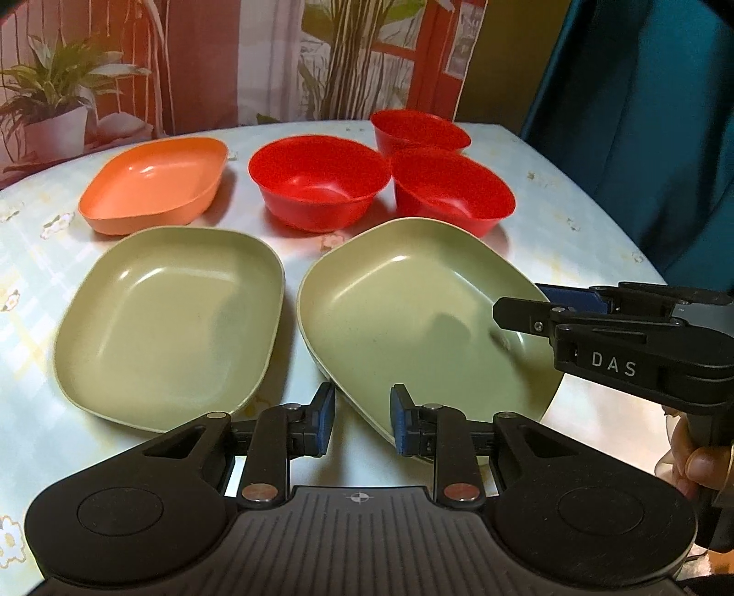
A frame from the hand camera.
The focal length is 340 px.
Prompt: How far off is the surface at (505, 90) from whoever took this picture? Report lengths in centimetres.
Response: Approximately 58 centimetres.

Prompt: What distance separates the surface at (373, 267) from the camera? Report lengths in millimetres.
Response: Approximately 221 millimetres.

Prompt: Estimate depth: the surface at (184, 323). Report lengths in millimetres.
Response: Approximately 206 millimetres.

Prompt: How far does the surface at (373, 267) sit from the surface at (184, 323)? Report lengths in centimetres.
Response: Approximately 13 centimetres.

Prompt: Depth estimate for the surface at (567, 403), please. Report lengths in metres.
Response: Approximately 0.21 metres.

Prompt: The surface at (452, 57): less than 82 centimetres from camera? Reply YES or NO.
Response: YES.

